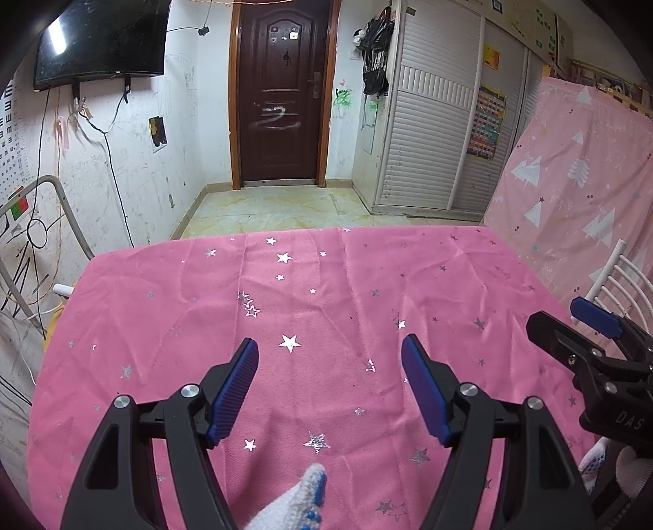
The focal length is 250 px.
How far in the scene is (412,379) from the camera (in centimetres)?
9.7

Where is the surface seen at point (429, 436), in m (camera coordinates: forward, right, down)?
(0.120, 0.061, 0.096)

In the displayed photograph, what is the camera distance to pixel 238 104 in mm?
1706

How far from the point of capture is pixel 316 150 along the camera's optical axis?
2.145 meters

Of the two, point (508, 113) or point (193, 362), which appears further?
point (508, 113)

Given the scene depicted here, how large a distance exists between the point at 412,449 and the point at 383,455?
0.72 inches

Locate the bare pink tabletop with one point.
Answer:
(347,285)

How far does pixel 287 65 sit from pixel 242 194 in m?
1.272

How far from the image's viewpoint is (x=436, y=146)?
63.54 inches

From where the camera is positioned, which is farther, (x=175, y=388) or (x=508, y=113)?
(x=508, y=113)

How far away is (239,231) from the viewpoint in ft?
5.369

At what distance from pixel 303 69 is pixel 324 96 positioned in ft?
1.073

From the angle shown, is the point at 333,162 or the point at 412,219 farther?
the point at 333,162

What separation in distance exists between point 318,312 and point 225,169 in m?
2.340

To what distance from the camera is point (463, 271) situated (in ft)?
0.811

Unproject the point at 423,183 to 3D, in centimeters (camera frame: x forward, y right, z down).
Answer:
(182.2, 77.1, -76.6)

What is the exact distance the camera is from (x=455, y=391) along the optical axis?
0.071 metres

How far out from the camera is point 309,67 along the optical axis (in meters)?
1.598
